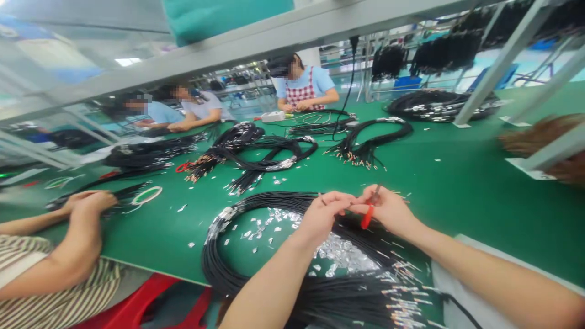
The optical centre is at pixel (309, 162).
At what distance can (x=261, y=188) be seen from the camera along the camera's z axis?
0.491m

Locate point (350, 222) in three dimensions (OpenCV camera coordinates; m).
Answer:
(0.096, 0.187, 0.335)

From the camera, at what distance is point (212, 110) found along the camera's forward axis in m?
1.366

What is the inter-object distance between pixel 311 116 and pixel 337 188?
29.26 inches

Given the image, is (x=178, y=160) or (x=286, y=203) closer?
(x=286, y=203)

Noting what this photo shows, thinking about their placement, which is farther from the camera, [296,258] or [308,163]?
[308,163]

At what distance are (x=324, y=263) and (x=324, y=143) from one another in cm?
54.0

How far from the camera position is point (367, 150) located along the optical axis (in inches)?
21.34

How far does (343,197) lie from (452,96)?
101.9 cm

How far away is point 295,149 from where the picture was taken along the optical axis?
0.606 metres

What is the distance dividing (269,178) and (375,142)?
0.447 meters

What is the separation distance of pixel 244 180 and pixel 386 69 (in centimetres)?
258.1

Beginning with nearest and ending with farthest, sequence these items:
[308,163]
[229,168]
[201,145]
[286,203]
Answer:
[286,203], [308,163], [229,168], [201,145]

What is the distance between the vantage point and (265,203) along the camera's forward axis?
417 mm

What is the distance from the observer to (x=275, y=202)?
0.417 metres

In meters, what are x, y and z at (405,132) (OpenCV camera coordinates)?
(0.401, -0.163, 0.593)

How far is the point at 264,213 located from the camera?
40.6 centimetres

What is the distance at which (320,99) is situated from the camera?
93.7 centimetres

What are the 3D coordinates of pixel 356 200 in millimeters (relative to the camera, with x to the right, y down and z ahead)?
(86, 92, 258)

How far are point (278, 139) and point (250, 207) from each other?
1.541ft

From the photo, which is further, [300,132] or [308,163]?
[300,132]

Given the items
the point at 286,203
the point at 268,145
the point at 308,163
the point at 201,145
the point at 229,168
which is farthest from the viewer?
the point at 201,145

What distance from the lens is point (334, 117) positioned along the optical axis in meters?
0.875
